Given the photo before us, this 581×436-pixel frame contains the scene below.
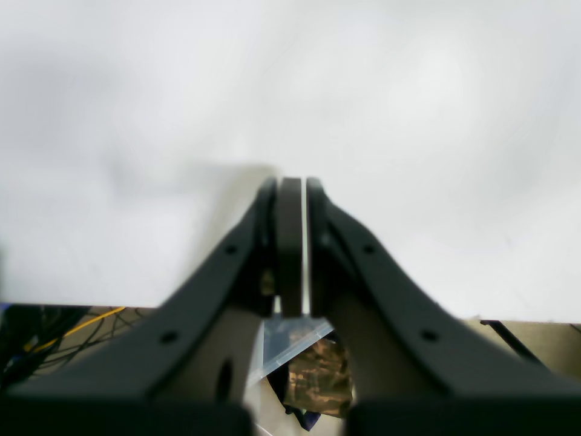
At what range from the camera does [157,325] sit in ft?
0.200

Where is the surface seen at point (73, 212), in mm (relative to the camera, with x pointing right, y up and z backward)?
(-85, 2, -133)

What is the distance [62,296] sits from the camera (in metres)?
0.139

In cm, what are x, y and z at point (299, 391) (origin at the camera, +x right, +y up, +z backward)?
(2.3, -44.4, -84.8)

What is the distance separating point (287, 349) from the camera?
74.2cm

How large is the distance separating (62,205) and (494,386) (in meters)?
0.149

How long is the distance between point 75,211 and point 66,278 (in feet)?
0.094

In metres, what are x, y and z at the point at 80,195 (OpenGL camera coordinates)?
(-0.082, 0.009, -0.131)

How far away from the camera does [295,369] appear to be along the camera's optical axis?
0.855 meters

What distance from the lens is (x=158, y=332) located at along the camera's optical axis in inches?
2.32

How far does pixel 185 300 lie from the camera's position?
0.220 ft

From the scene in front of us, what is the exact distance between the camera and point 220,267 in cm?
7.7

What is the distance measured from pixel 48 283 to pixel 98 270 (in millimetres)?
23

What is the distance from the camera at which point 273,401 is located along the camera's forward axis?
87.1 cm

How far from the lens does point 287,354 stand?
0.758 m
